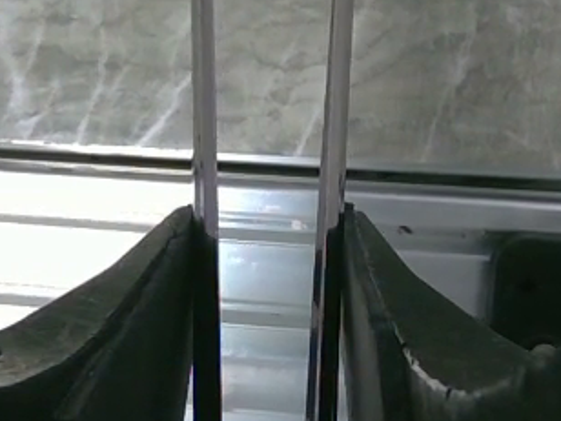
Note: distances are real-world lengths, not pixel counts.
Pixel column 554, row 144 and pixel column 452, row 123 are 3 cm apart.
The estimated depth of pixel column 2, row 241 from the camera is 25 cm.
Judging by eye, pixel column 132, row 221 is 25 cm from the camera.
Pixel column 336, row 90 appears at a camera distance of 23 cm.
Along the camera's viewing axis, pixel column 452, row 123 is 23 cm out.
